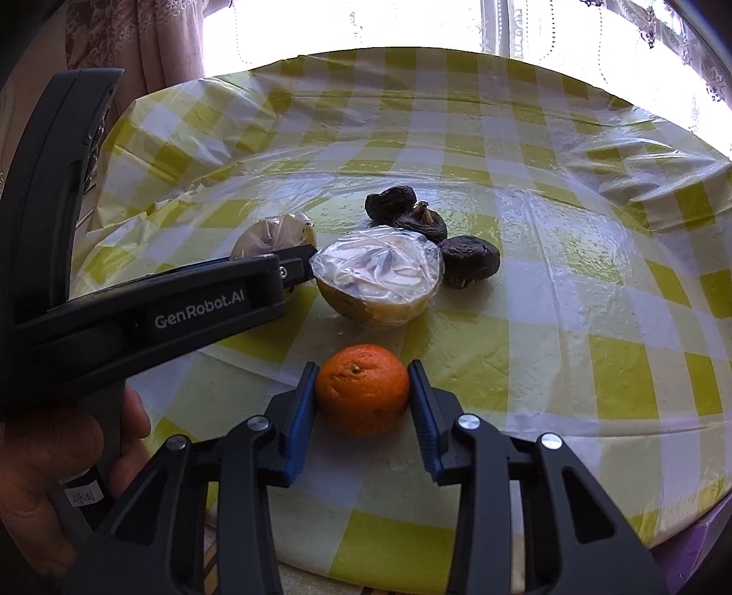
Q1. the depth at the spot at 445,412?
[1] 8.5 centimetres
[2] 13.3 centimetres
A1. 1

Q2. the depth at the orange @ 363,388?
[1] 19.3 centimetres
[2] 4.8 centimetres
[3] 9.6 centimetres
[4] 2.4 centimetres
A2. 3

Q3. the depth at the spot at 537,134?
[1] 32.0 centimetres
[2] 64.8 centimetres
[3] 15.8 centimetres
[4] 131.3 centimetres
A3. 1

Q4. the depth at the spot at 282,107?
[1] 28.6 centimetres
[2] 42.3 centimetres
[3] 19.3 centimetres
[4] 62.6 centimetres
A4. 2

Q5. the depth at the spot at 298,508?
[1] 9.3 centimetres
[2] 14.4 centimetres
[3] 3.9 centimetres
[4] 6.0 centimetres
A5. 1

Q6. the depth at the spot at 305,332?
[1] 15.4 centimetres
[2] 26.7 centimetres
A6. 1

